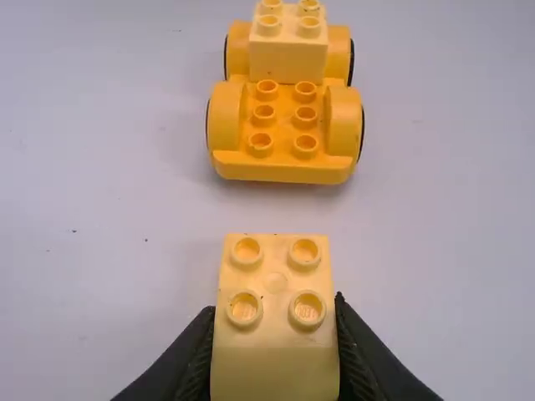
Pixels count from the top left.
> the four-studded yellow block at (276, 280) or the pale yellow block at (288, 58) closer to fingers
the four-studded yellow block
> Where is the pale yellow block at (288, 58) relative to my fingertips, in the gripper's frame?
right: 0.5 cm, up: 6.7 cm and forward: 7.7 cm
